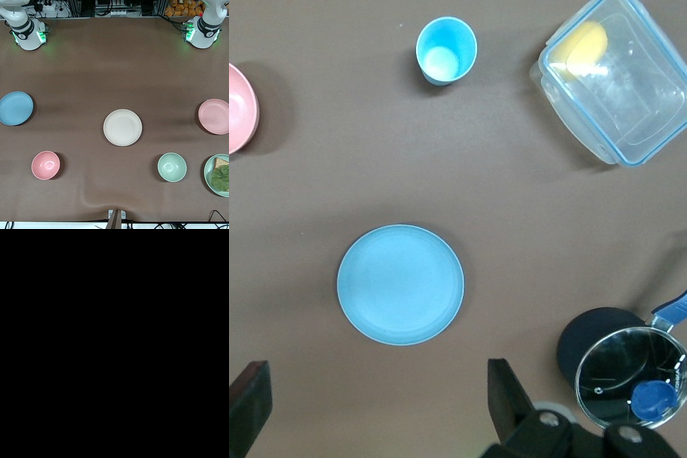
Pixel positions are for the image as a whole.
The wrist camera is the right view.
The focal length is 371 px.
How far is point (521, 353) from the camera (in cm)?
61.9
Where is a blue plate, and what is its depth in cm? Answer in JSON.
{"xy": [400, 283], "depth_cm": 60.0}
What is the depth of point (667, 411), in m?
0.511
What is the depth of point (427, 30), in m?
0.493
